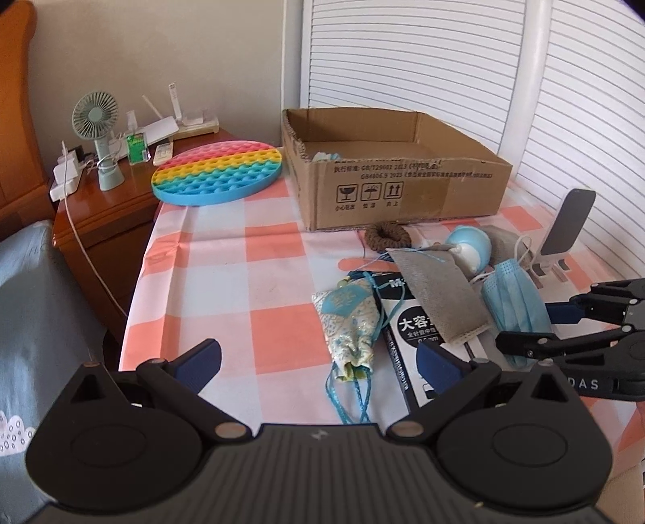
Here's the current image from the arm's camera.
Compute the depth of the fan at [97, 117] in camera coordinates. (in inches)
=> About 16.4 in from the camera.
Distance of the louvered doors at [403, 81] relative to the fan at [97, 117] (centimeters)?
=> Roughly 70.3 cm in a straight line.
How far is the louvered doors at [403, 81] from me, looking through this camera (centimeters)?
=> 61.8 cm, roughly.
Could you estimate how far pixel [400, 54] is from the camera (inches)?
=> 22.9 in from the camera.
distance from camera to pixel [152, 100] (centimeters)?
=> 68.1 cm or so.
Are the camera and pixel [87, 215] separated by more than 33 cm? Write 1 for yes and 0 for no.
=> 1
